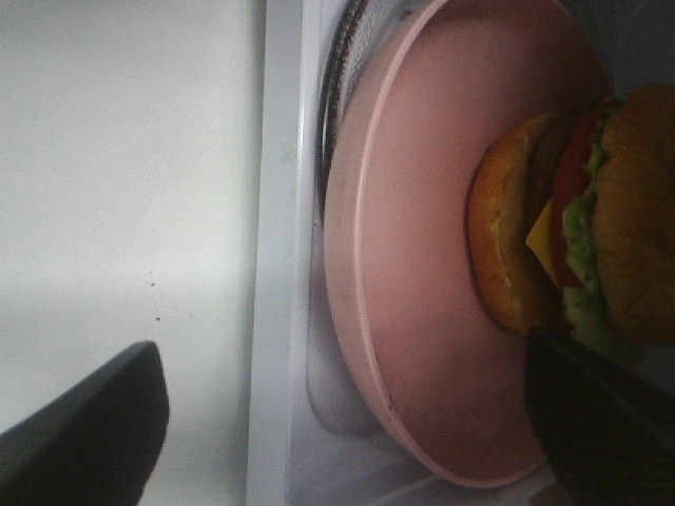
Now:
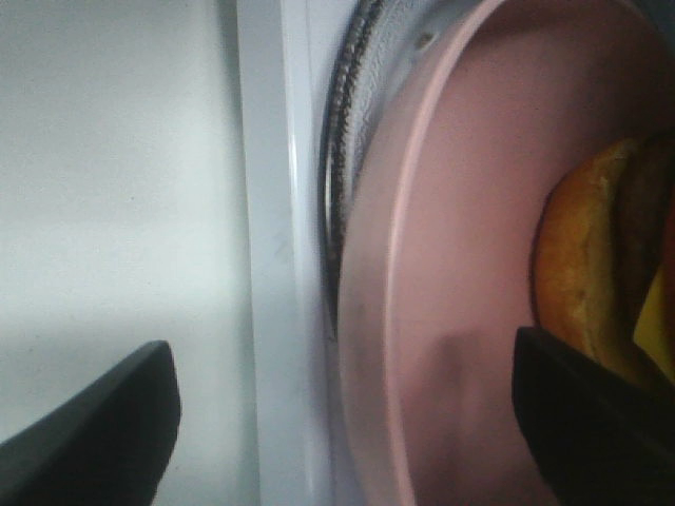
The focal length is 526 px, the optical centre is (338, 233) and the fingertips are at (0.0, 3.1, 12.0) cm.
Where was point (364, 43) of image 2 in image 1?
[361, 10]
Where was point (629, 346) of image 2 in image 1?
[524, 249]
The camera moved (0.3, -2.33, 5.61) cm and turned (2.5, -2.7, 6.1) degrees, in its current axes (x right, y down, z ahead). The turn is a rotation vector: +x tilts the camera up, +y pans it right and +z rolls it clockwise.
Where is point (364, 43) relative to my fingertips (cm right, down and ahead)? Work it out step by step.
In image 1: (361, 10)
Lens distortion: small
Without the rotation = (361, 10) rotated by (-2.5, 2.7, -6.1) degrees = (363, 34)
Disparity in y = 34 − 43 = -9 px, too small to triangulate
Depth by eye ≈ 14.6 cm
Right of the camera = (x − centre x) × depth / focal length = (364 − 338) × 14.6 / 526 = 0.7 cm
Down from the camera = (y − centre y) × depth / focal length = (43 − 233) × 14.6 / 526 = -5.3 cm
Offset = (right, down, depth) − fingertips = (0.7, -5.3, 14.6) − (0.0, 3.1, 12.0) = (0.7, -8.4, 2.6) cm
Is that point where the fingertips would close? no
